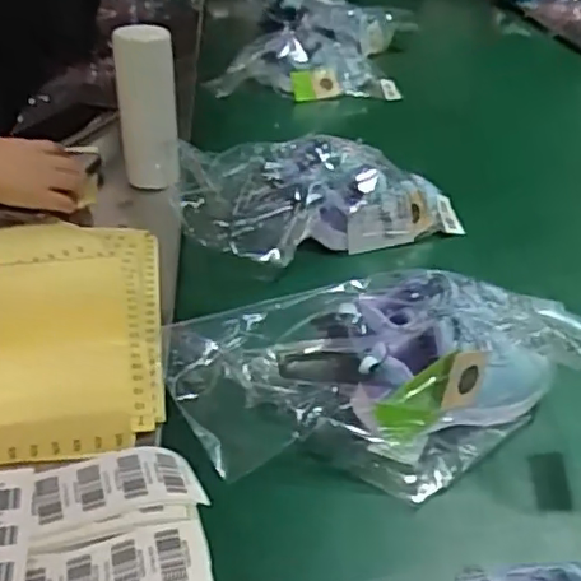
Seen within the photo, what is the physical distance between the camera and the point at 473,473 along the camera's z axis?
0.521 meters

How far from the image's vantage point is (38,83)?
3.519 ft

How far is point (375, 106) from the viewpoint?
1.205 metres

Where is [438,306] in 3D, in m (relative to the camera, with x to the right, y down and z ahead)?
(0.116, 0.013, 0.578)

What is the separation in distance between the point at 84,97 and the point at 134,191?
304mm

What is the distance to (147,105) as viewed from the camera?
30.11 inches

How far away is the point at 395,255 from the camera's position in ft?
2.578

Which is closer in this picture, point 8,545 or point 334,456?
point 8,545

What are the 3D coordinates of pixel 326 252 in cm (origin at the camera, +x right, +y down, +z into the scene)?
(3.8, -3.9, 78.0)

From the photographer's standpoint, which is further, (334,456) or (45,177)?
(45,177)

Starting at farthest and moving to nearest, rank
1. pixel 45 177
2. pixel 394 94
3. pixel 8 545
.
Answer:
pixel 394 94 → pixel 45 177 → pixel 8 545

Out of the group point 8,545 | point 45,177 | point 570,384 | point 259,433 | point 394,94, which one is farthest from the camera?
point 394,94

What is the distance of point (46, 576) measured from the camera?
401mm

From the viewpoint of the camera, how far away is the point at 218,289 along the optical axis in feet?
2.487

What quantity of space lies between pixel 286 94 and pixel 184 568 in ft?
2.993

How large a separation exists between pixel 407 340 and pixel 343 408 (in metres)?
0.070

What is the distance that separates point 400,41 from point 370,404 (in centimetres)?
110.2

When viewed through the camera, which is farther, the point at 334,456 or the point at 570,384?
the point at 570,384

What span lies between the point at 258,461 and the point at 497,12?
1474 millimetres

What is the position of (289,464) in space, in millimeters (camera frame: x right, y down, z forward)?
(0, 124, 522)

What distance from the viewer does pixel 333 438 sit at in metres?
0.532

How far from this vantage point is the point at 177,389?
527 millimetres

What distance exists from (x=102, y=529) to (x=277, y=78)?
2.885ft
